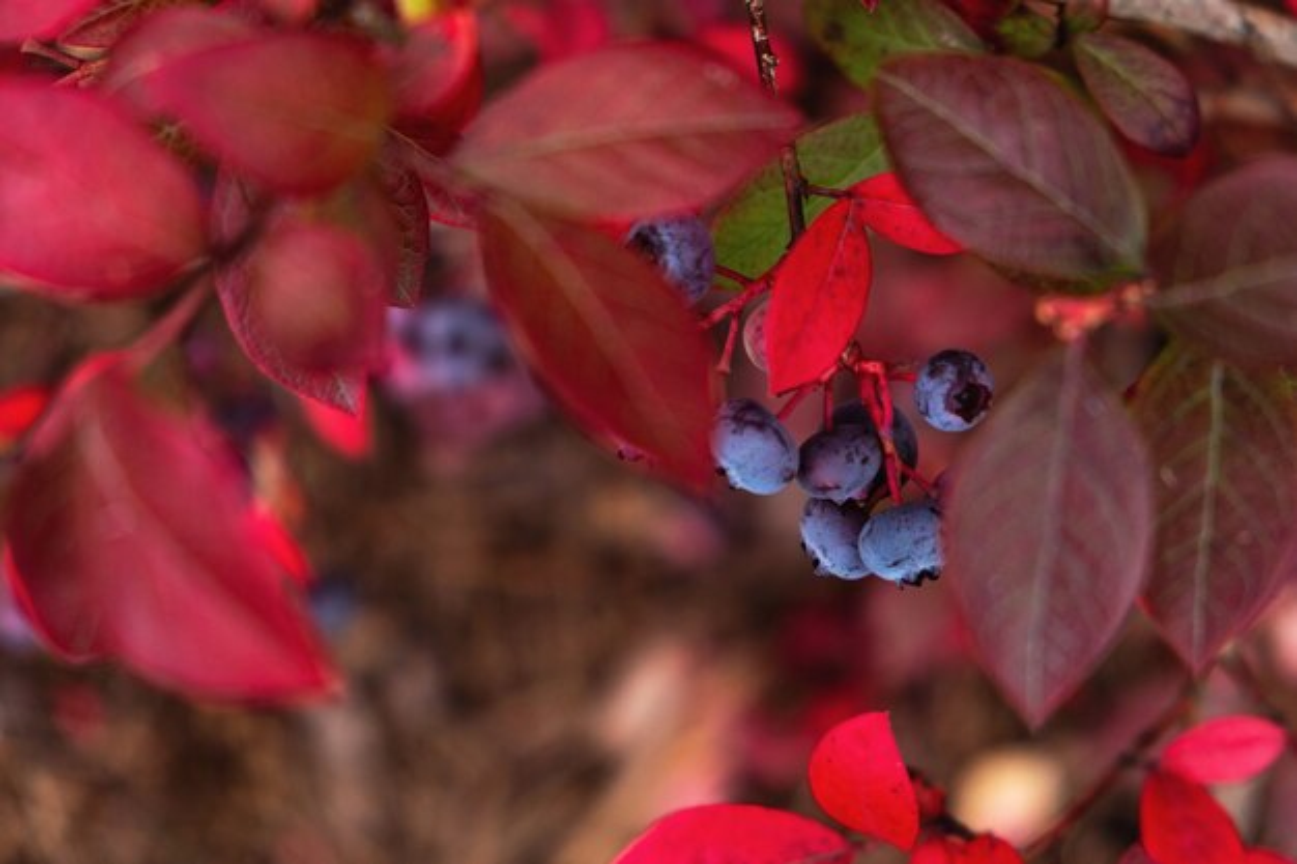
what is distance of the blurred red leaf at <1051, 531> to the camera roughly 243mm
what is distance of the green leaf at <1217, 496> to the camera roughly 266mm
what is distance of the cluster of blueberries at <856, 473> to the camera roughly 286mm
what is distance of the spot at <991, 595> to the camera roughly 246mm
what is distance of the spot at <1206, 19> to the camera roughly 328mm
